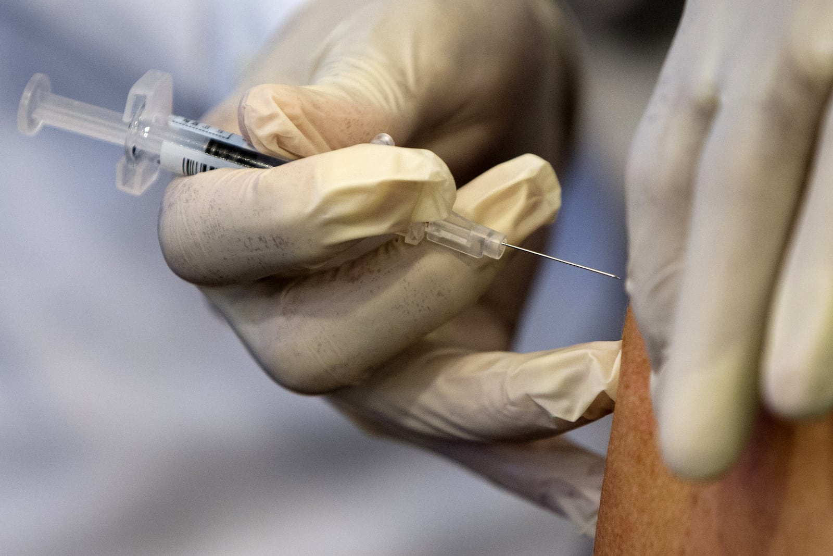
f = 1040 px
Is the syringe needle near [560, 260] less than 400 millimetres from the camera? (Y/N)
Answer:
Y
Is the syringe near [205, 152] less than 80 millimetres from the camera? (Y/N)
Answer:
N
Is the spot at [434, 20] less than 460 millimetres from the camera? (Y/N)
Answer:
Y
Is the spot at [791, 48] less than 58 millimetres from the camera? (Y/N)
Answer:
N
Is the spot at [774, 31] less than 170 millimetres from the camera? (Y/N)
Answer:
Y
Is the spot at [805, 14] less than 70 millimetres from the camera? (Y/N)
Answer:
N
